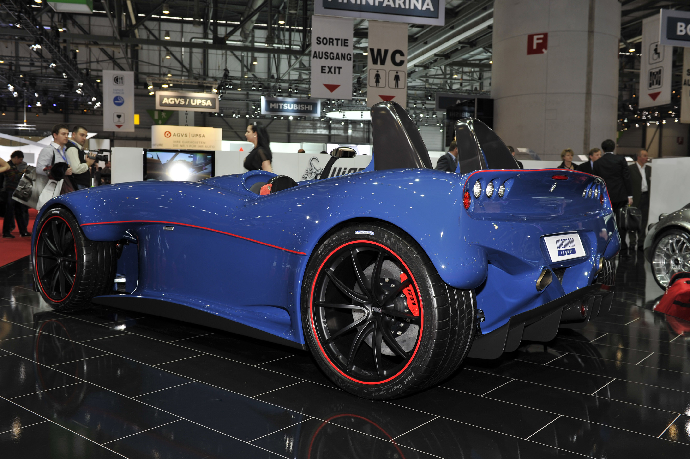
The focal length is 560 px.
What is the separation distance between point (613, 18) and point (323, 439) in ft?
48.5

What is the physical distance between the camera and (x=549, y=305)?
8.07 ft

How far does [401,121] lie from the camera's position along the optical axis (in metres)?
3.02

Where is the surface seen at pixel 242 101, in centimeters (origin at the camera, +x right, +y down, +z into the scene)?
(-633, -791, 3423)

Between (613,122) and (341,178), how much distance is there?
13.6m

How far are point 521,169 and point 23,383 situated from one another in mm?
2469

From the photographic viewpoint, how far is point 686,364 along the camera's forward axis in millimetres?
3159

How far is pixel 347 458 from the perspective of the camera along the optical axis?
75.0 inches

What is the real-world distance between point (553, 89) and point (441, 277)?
42.2ft

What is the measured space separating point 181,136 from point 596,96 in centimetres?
1254

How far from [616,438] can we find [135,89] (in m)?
34.1

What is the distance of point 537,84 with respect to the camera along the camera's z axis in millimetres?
13731

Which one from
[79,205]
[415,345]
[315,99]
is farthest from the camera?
[315,99]

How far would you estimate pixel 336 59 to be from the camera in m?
9.93

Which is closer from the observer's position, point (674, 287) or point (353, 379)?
point (353, 379)

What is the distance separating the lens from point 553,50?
13.5 meters

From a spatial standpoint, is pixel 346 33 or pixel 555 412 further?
pixel 346 33

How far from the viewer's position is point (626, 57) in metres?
25.6

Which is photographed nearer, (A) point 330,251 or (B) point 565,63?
(A) point 330,251

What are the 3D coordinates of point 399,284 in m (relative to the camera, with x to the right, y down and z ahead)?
(0.23, 0.23, 2.34)

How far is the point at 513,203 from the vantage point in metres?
2.40

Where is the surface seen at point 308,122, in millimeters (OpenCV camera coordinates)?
(-2525, -7403, 38421)

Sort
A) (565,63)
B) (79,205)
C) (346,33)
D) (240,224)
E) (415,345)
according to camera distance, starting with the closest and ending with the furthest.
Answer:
1. (415,345)
2. (240,224)
3. (79,205)
4. (346,33)
5. (565,63)
